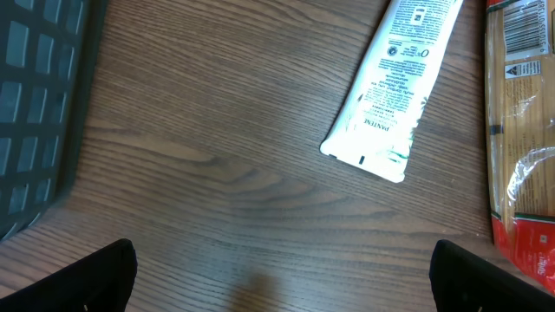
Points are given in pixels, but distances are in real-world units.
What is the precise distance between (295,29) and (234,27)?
5.7 centimetres

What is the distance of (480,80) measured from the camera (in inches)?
10.22

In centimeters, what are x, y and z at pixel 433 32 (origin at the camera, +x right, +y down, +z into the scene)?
(11.9, -9.6, 21.6)

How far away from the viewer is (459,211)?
269mm

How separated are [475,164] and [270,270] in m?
0.222

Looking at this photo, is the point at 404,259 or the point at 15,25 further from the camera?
the point at 404,259

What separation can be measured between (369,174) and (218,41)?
0.190 metres

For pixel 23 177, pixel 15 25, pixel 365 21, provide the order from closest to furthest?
pixel 15 25, pixel 23 177, pixel 365 21

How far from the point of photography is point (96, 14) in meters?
0.256

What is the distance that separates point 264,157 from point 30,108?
7.16 inches

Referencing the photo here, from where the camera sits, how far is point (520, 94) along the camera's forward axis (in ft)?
0.790

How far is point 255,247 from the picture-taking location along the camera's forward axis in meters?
0.276

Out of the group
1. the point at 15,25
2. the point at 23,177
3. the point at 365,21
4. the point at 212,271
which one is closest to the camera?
the point at 15,25

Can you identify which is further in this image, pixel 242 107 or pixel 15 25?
pixel 242 107

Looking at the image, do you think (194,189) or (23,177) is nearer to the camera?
(23,177)

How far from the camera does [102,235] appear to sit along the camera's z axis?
0.280 m

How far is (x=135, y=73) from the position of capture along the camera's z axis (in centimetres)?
26.8

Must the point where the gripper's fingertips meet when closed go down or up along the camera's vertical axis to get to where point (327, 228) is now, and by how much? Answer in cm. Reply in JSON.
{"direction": "down", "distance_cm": 3.5}

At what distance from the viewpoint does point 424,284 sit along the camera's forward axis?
0.902ft

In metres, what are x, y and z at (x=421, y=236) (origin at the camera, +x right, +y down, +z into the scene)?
(0.138, 0.077, 0.271)

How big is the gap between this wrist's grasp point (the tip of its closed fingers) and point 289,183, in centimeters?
17.6

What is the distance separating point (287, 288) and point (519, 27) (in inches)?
12.22

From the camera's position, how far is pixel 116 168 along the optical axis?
275 mm

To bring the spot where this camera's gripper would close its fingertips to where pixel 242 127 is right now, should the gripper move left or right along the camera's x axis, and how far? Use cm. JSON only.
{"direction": "left", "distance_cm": 3.4}

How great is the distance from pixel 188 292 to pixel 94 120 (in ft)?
0.637

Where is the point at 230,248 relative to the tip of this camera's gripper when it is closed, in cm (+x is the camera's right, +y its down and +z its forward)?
(-4.7, 5.6, 18.2)

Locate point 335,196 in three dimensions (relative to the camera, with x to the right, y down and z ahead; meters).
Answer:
(0.054, 0.038, 0.271)
